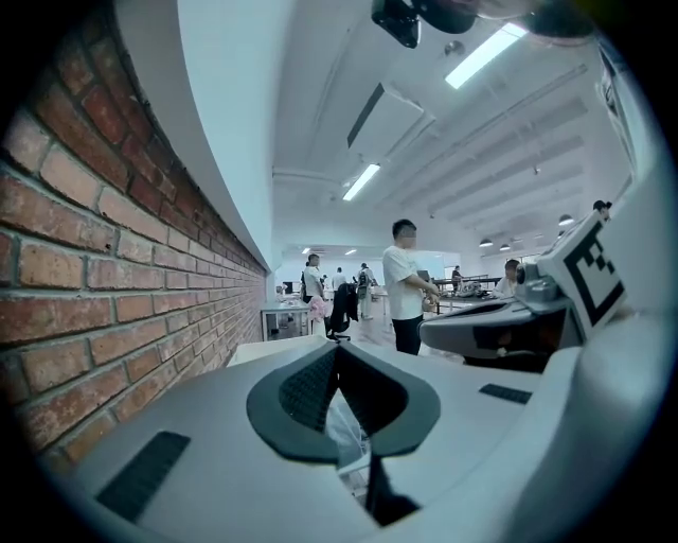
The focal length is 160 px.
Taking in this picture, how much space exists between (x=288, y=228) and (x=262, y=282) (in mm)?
1576

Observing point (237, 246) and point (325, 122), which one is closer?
point (237, 246)

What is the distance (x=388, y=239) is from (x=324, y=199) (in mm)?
2054

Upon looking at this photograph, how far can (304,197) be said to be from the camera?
11.108 ft

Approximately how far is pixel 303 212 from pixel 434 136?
310.8cm

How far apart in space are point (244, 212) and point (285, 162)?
7.430 feet

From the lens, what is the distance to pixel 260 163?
3.133 feet

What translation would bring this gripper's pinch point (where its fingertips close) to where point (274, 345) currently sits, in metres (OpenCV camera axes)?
(-0.262, 0.266, 0.478)

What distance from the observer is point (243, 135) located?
44.8 centimetres

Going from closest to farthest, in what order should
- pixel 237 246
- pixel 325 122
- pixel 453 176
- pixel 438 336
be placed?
pixel 438 336 < pixel 237 246 < pixel 325 122 < pixel 453 176

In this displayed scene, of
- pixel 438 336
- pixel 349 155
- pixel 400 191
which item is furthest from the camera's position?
pixel 400 191

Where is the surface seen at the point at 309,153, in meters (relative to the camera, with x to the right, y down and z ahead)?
(-0.427, -1.789, 2.177)

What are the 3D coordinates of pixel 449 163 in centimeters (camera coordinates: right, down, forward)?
(244.3, -224.1, 267.2)

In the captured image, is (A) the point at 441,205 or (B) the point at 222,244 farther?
(A) the point at 441,205

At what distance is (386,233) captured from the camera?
431.4 cm

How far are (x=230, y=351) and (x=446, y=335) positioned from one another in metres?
1.021

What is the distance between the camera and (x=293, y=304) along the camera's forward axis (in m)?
2.627

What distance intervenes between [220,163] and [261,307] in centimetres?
227.8

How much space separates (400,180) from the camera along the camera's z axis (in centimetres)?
330.4

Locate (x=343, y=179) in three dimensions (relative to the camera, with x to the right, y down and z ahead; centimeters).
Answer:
(11.3, -147.4, 249.3)

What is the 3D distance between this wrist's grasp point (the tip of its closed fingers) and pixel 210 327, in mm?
718

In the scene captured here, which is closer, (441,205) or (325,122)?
(325,122)

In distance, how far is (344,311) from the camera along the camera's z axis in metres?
2.531

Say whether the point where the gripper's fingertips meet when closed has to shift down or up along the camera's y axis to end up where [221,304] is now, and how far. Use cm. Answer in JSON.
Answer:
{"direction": "down", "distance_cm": 14.1}

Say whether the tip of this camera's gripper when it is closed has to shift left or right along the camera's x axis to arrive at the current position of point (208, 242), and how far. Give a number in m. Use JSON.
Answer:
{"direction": "left", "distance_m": 0.547}

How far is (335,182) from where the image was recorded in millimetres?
2521

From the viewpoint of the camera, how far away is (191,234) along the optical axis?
41.7cm
